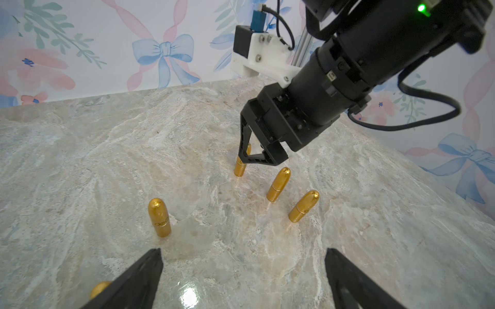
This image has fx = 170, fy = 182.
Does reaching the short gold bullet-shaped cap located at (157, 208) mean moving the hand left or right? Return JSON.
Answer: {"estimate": "left"}
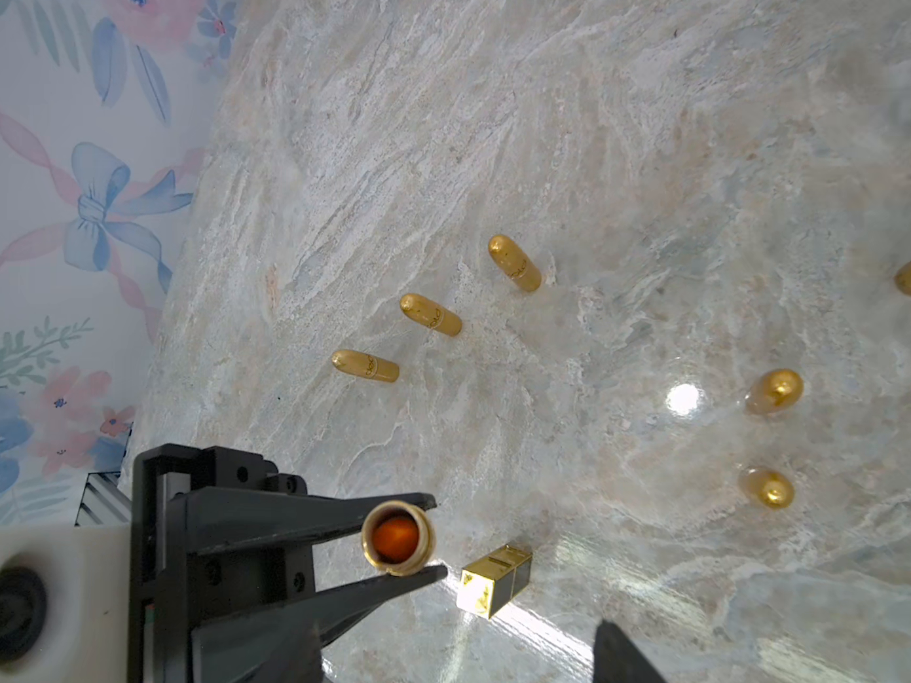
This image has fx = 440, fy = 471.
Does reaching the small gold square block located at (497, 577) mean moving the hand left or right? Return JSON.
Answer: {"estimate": "right"}
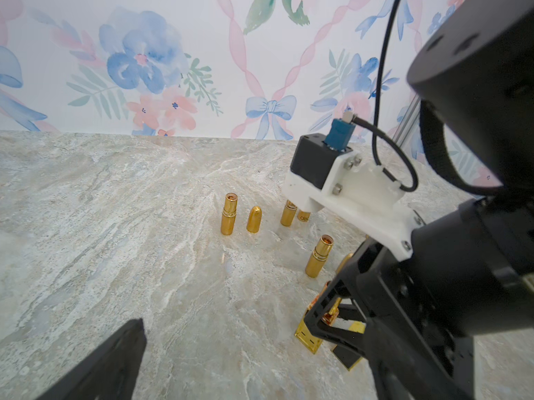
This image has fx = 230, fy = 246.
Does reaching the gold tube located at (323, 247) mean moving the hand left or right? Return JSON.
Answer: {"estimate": "right"}
